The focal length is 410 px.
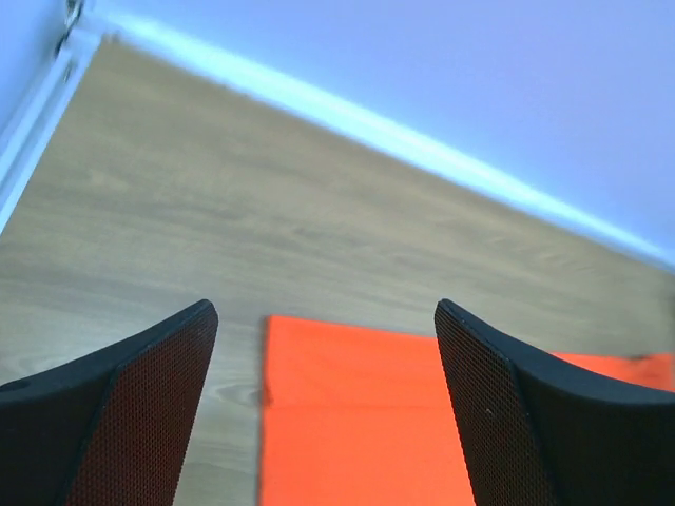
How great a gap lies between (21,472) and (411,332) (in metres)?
0.423

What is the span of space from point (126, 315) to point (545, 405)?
0.348 m

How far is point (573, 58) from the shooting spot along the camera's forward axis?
0.412 m

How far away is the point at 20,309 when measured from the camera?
1.030 feet

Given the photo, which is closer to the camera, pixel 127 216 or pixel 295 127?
pixel 127 216

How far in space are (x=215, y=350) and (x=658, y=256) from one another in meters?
0.772

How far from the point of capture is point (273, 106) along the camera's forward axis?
19.00 inches

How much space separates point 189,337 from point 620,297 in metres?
0.729

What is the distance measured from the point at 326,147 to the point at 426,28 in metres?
0.165

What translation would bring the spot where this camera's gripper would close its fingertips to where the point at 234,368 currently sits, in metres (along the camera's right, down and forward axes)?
(-0.089, 0.081, 0.218)

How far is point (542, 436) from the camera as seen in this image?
2.86 inches

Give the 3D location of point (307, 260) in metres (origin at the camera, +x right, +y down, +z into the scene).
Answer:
(-0.035, 0.002, 0.434)

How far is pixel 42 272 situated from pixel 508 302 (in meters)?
0.512

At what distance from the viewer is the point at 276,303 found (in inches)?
15.95

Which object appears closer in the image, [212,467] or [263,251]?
[212,467]

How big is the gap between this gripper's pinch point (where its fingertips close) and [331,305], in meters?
0.282

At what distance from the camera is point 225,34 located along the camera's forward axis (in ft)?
1.464

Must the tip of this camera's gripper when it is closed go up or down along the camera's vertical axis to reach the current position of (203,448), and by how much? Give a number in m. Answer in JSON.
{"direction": "down", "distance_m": 0.139}

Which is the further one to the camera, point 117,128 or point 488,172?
point 488,172

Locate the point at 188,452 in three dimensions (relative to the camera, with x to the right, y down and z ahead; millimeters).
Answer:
(-123, 156, 330)

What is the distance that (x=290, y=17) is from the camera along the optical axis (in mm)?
418

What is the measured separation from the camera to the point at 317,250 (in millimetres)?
444

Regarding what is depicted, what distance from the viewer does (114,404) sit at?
0.276 feet

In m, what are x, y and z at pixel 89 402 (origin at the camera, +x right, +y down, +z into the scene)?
(-0.047, 0.027, 0.076)

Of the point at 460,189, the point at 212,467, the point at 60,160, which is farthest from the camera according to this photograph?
the point at 460,189

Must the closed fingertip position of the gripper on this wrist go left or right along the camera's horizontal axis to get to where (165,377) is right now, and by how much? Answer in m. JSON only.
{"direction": "left", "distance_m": 0.041}

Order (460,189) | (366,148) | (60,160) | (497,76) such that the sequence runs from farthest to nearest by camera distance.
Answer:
(460,189)
(366,148)
(497,76)
(60,160)
